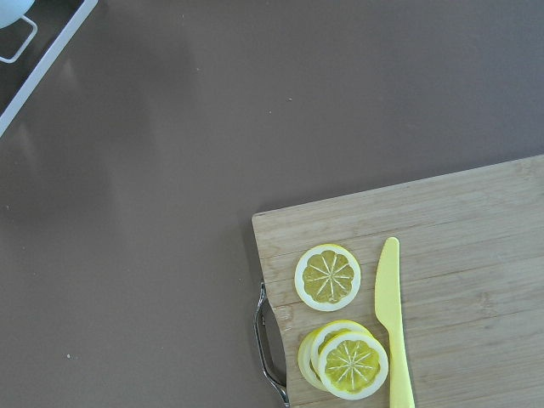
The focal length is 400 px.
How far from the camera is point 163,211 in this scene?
1.213 ft

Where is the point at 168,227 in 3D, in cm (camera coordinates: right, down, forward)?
(-9.7, 2.0, 36.9)

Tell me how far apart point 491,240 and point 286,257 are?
0.179 m

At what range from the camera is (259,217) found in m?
0.351

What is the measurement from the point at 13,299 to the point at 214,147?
0.785 feet

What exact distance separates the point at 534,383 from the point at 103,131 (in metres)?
0.450

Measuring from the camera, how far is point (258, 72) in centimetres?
36.9

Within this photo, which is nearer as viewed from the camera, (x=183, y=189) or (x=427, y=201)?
(x=427, y=201)

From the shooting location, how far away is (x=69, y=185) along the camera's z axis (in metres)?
0.374

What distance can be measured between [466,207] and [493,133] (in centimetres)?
7.6

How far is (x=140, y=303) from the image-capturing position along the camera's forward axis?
0.369 metres

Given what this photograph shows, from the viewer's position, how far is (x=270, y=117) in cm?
36.8

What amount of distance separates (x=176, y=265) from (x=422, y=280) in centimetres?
22.2

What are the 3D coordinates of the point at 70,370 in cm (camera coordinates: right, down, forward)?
(-18.9, 15.4, 36.9)

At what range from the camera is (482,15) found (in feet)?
1.181

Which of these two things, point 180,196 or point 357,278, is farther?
point 180,196

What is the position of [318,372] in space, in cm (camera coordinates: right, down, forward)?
(3.8, 13.9, 33.1)

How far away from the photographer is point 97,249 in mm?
371

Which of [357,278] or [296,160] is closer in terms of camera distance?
[357,278]

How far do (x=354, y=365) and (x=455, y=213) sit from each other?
0.515 feet

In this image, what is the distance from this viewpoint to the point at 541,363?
1.123 feet
